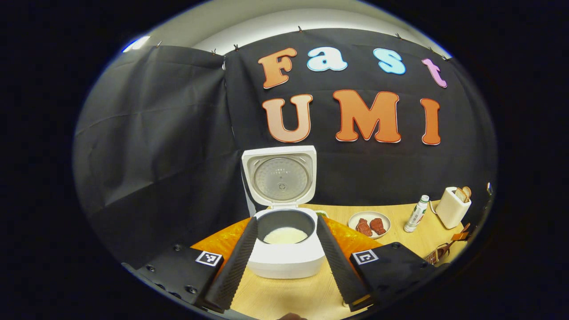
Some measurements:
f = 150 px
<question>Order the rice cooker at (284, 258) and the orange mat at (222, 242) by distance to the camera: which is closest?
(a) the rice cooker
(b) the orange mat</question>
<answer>(b)</answer>
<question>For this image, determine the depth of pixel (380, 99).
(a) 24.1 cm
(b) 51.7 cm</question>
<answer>(b)</answer>
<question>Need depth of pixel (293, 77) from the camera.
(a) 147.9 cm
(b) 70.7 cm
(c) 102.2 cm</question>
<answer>(b)</answer>
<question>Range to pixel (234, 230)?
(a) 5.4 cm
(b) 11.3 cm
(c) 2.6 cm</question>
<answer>(b)</answer>
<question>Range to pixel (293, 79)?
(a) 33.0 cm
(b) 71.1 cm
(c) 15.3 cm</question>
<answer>(b)</answer>
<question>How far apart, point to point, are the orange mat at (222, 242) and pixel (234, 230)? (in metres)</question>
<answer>0.025 m.</answer>
